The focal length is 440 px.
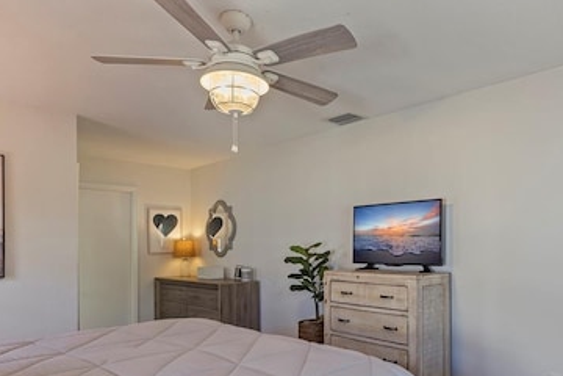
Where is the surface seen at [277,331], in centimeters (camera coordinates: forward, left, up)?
(462, 3, -156)

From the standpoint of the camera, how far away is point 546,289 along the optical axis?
2556 mm

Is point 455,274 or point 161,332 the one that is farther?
point 455,274

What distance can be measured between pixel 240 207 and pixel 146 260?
153 cm

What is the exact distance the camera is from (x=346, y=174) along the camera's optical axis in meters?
4.06

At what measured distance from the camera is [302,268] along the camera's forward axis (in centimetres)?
419

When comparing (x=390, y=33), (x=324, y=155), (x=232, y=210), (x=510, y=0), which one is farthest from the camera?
(x=232, y=210)

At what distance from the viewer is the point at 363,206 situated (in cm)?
377

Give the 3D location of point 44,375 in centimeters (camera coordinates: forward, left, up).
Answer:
(162, 84, -68)

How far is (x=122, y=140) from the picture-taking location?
4.85 meters

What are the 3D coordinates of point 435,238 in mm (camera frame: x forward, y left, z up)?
(3100, -1156, -381)

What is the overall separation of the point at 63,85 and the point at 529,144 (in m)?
3.18

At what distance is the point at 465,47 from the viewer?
8.21ft

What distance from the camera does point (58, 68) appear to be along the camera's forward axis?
3037 mm

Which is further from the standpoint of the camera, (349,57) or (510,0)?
(349,57)

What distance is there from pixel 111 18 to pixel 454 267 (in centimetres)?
263

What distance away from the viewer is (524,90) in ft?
9.30

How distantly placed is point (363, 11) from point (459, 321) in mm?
2201

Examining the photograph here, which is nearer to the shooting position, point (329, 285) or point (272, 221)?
point (329, 285)

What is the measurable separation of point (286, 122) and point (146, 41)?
1735 mm

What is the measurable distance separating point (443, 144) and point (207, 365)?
245 cm

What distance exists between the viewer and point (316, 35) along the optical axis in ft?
6.20

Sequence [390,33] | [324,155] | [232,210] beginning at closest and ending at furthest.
1. [390,33]
2. [324,155]
3. [232,210]
